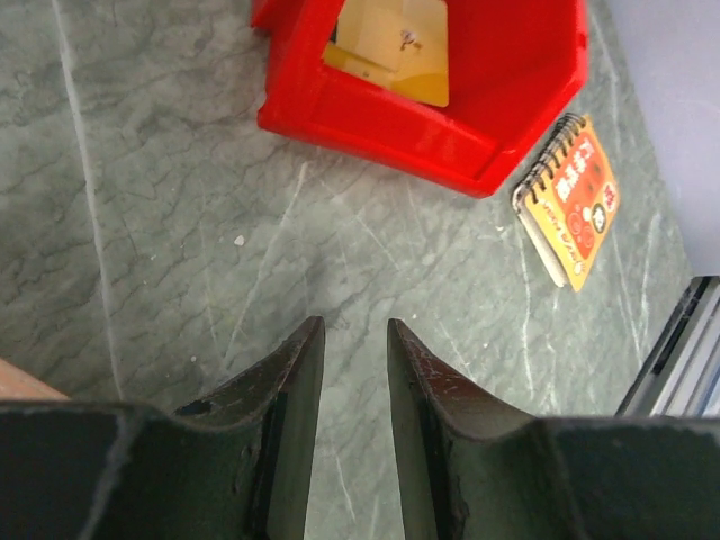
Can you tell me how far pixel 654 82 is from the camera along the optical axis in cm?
40.0

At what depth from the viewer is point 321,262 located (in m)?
0.195

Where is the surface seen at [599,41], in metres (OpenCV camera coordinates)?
(0.195, -0.189, 0.354)

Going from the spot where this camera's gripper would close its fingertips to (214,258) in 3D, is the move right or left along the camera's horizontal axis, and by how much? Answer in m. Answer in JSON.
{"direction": "left", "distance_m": 0.057}

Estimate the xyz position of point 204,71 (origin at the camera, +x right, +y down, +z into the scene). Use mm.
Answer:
(-60, -79, 171)

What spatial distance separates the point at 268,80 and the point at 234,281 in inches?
3.31

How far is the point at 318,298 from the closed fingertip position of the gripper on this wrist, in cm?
4.8

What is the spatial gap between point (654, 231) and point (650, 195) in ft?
0.107

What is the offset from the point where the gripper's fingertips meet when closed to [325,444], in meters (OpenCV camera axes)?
(-0.016, 0.056, 0.041)

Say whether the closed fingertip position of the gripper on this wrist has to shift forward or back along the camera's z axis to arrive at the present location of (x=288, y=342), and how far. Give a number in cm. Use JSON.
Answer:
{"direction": "back", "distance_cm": 3.2}

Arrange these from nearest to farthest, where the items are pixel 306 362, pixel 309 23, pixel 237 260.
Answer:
pixel 306 362
pixel 309 23
pixel 237 260

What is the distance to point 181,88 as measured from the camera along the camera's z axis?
0.165 meters

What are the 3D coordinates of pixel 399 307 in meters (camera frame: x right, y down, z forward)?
(0.020, 0.017, 0.218)

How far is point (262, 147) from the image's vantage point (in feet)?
0.599

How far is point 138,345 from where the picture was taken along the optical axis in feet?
0.498

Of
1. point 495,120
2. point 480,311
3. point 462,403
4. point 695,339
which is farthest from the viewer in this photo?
point 695,339

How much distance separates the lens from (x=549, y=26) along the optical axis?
190 millimetres

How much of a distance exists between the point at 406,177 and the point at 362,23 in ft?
0.241

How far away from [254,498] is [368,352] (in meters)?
0.146

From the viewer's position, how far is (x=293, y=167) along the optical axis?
0.623 feet

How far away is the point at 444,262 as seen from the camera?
23.7cm

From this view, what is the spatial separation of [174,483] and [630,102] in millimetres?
454

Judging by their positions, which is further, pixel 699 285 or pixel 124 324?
pixel 699 285

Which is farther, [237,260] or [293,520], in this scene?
[237,260]

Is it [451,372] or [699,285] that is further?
[699,285]

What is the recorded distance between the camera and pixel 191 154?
166 millimetres

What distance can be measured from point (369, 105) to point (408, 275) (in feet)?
0.296
